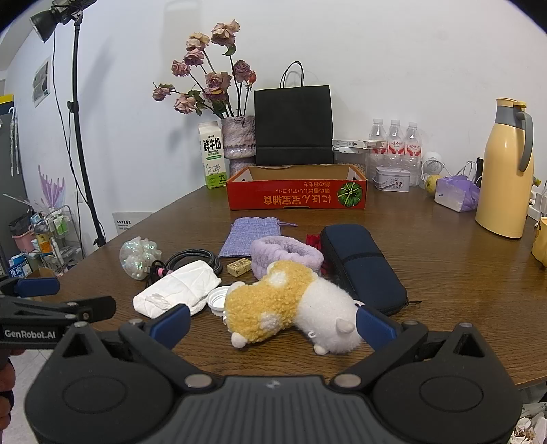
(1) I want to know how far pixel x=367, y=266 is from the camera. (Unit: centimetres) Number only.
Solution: 27.8
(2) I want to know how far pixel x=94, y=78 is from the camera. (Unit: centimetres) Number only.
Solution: 91.5
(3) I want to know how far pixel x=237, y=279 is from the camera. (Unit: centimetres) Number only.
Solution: 34.3
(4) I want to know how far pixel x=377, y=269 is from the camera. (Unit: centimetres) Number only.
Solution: 27.6
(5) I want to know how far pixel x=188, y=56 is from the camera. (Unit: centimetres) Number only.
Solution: 55.5
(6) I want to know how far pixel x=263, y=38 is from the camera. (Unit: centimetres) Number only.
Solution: 69.6
